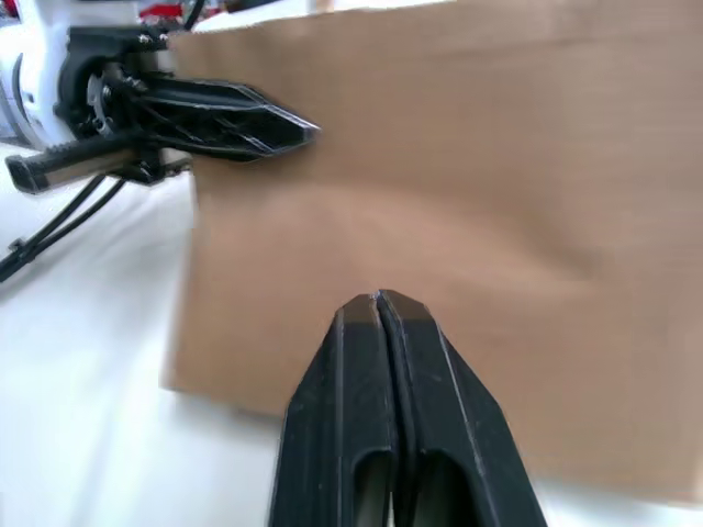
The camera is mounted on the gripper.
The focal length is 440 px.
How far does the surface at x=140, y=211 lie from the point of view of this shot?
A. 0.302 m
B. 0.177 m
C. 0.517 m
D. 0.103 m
A

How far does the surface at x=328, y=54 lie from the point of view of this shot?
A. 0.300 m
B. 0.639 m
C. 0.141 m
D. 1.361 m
C

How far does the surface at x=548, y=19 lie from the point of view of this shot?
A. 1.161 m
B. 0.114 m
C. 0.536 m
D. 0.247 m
B

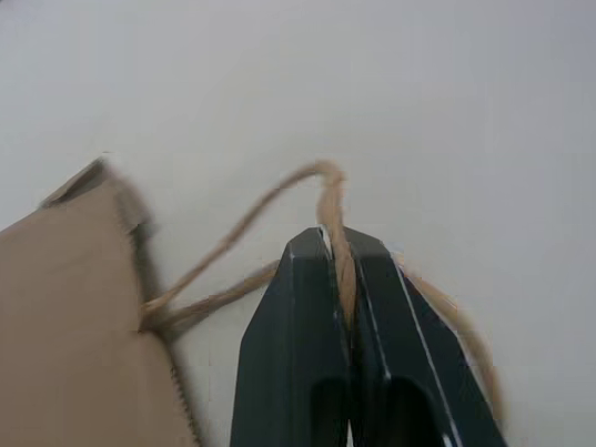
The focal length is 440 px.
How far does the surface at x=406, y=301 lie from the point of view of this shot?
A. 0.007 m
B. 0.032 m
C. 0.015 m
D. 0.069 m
D

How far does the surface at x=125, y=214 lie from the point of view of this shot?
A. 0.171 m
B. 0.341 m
A

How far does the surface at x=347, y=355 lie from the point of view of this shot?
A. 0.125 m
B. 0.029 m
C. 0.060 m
C

